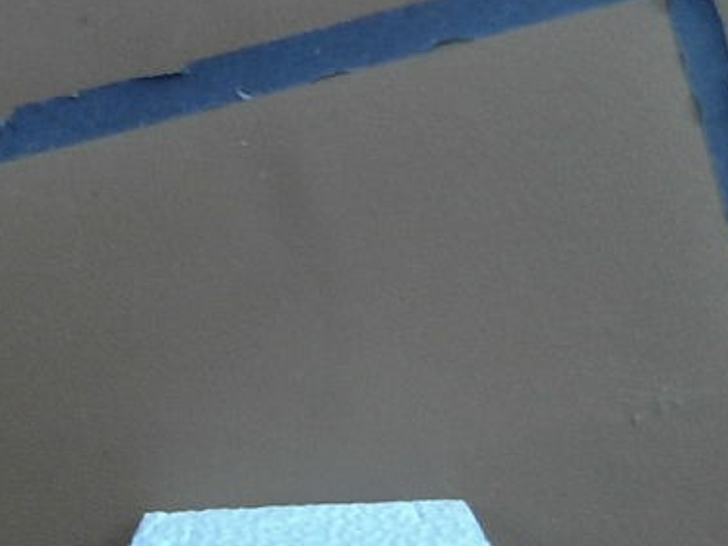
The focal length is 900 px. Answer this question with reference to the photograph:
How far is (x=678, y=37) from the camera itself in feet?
0.57

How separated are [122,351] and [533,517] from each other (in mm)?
83

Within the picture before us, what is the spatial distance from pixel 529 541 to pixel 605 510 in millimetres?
15

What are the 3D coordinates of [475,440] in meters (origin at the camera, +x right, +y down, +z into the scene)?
(0.021, 0.031, 0.174)

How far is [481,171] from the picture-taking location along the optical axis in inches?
6.77

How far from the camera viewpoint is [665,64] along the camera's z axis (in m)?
0.17

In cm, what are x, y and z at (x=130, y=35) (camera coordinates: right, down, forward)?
(-4.4, -4.5, 16.6)

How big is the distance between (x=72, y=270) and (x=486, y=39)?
3.54 inches

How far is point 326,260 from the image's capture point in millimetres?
170

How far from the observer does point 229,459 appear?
170 mm

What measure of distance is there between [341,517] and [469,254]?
53mm

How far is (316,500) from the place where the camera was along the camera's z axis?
6.76 inches

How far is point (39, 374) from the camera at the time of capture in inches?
6.56

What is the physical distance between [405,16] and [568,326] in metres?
0.07

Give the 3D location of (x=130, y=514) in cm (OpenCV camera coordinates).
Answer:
(-4.4, 4.5, 16.9)

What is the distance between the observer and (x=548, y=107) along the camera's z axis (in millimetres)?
173

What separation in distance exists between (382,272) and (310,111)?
0.109 feet

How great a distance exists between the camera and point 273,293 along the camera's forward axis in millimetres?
170
